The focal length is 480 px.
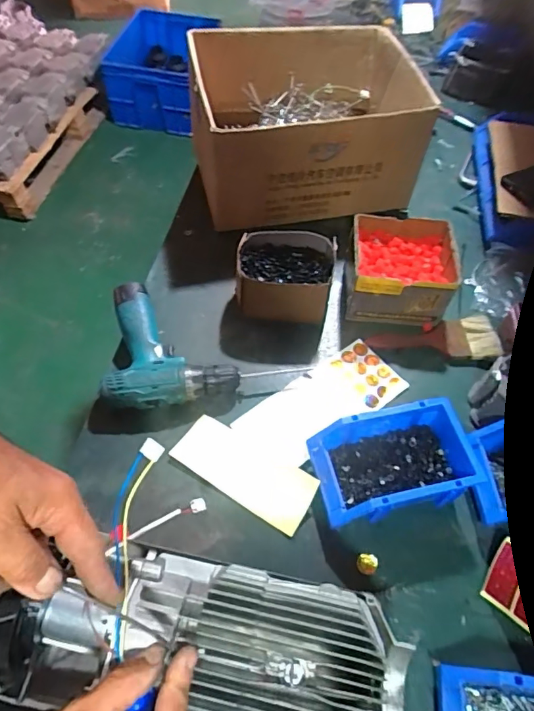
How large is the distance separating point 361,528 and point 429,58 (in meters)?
1.184

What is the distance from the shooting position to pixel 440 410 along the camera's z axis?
61.3 centimetres

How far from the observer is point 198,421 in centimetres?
65.8

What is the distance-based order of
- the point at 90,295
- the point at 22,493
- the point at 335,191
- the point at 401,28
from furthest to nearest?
the point at 90,295 > the point at 401,28 > the point at 335,191 > the point at 22,493

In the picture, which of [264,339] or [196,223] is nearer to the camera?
[264,339]

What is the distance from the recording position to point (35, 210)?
6.266 ft

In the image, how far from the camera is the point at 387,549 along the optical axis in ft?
1.908

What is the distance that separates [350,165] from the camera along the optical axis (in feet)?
2.619

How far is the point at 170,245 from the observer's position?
0.847 meters

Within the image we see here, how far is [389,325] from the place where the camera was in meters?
0.767

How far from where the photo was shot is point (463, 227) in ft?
2.964

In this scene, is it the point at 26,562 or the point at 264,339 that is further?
the point at 264,339

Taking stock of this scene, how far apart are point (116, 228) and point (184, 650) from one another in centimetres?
172.7

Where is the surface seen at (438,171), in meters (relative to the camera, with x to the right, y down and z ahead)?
(0.352, -0.378, 0.992)

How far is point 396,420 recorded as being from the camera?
0.628 meters

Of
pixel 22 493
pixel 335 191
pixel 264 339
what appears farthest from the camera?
pixel 335 191

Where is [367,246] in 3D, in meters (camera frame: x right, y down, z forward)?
(0.158, -0.172, 0.763)

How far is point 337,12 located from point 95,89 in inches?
53.10

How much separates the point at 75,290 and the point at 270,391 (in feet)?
4.143

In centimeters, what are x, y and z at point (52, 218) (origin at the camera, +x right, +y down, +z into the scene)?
(-84.6, -54.2, 191.4)

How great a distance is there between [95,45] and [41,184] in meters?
0.771

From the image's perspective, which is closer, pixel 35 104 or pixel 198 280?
pixel 198 280

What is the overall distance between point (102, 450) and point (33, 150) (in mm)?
1655
